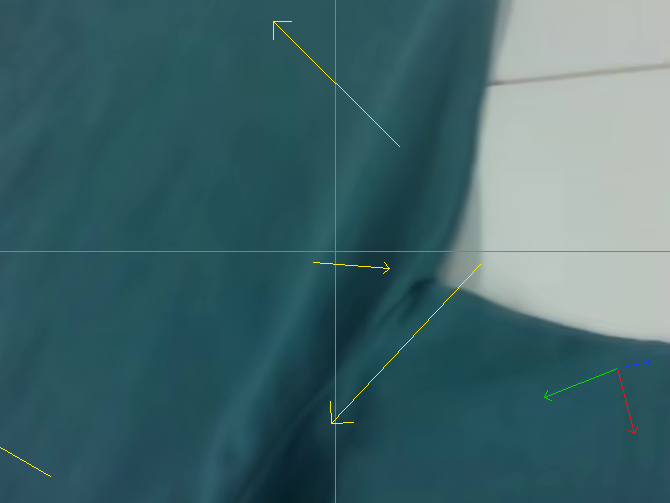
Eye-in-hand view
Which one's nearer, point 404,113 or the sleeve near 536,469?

the sleeve near 536,469

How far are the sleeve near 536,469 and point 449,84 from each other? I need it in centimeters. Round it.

14 cm

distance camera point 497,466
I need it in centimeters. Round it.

23 cm

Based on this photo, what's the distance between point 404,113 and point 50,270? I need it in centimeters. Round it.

12 cm

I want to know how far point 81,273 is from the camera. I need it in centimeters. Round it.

30 cm

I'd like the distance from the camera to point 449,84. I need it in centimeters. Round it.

31 cm

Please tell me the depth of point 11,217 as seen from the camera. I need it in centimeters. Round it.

33 cm

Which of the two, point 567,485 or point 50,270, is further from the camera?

point 50,270

